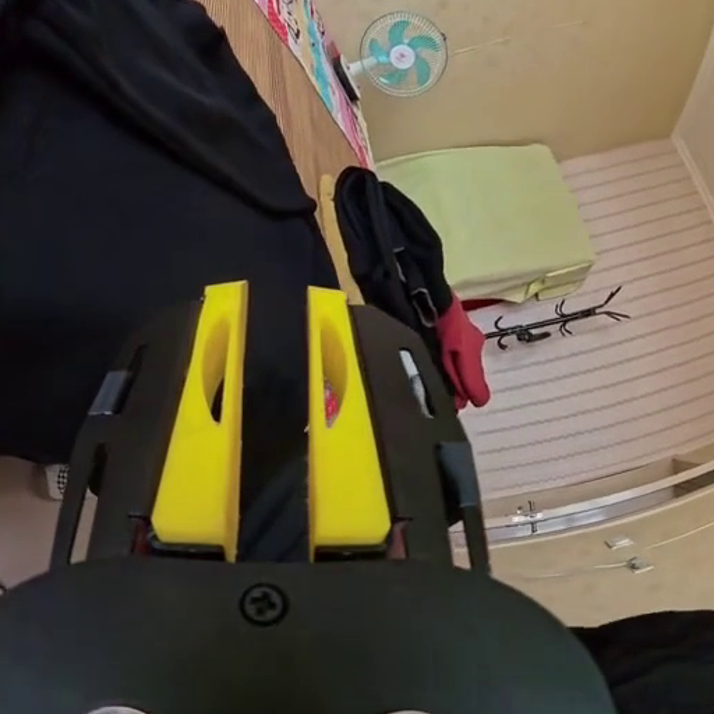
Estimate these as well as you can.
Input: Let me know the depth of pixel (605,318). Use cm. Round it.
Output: 290cm
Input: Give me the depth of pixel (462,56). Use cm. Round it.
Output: 195cm
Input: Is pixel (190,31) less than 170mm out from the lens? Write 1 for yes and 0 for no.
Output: 0
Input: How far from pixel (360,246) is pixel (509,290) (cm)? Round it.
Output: 227cm
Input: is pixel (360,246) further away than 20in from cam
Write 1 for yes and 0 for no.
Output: 1
